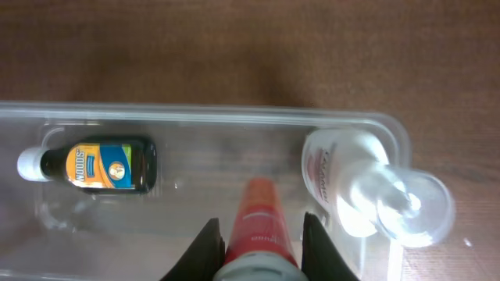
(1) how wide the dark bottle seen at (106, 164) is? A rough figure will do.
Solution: 2 inches
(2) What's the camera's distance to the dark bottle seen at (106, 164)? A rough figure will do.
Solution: 8 inches
